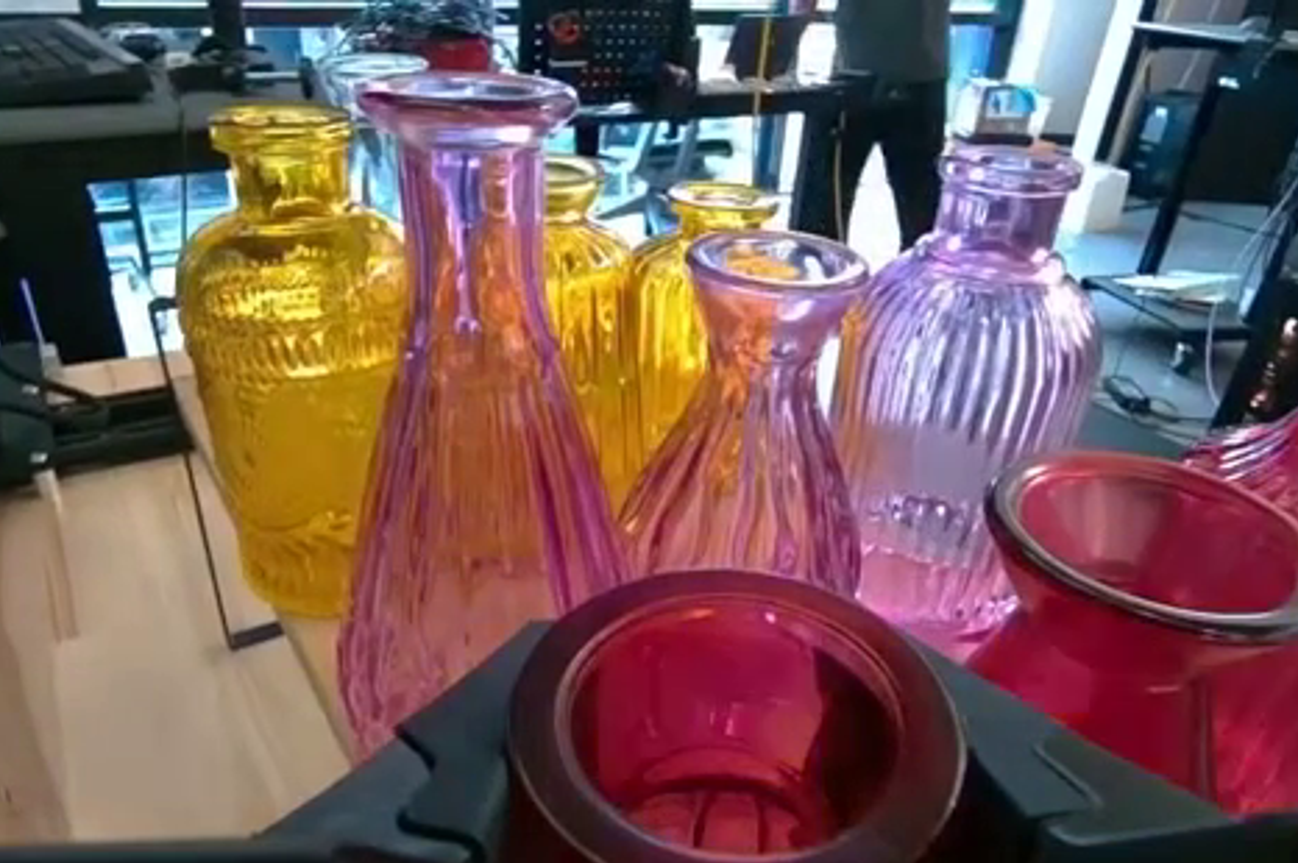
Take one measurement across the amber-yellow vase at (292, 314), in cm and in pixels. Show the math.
Real span ≈ 13.4 cm
Edges: (292, 104), (292, 613)
Apparent span = 613 − 104 = 509 px
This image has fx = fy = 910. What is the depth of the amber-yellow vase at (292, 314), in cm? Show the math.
Distance from the camera = focal length × real span / apparent span = 910 × 13.4 / 509 = 24.0 cm
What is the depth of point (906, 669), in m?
0.085
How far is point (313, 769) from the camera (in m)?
0.391
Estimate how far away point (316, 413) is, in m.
0.226
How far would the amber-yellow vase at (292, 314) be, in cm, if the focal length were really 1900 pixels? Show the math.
Distance from the camera = focal length × real span / apparent span = 1900 × 13.4 / 509 = 50.0 cm
